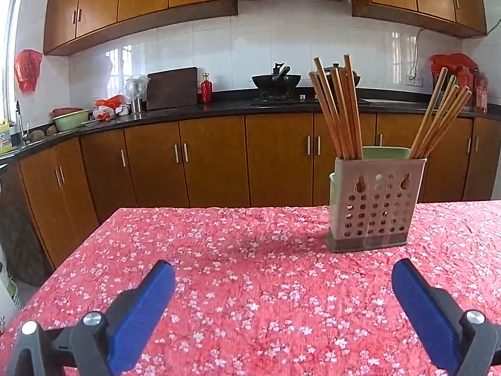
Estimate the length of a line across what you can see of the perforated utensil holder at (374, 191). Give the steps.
Physical size ≈ 15.5 cm
Edges: (375, 248), (378, 146)
Size in pixels = √((378 - 375)² + (248 - 146)²) = 102 px
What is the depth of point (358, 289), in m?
0.304
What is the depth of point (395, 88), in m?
1.924
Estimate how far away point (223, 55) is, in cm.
176.4
